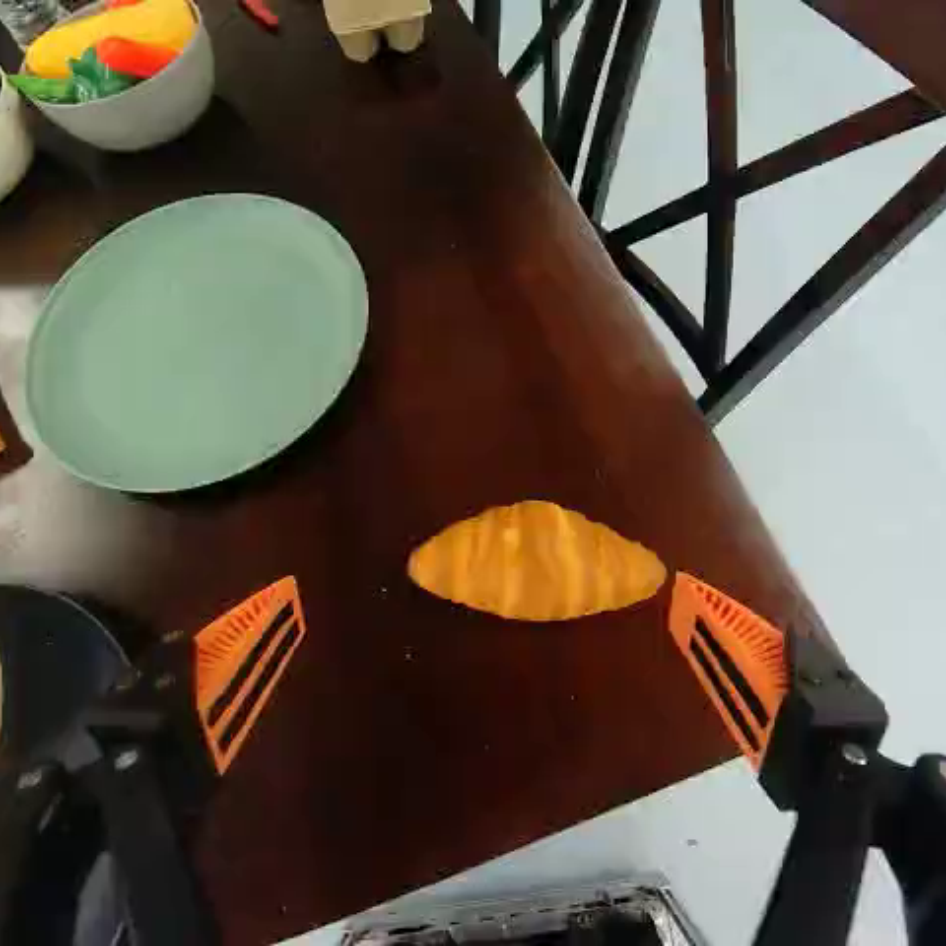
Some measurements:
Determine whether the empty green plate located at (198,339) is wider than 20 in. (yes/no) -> No
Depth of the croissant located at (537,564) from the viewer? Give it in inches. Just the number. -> 9.6
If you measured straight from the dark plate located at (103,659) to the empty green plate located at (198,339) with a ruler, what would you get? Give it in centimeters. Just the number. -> 22.2
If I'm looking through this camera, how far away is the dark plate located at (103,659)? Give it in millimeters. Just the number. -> 272
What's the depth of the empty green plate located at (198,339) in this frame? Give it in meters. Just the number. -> 0.345
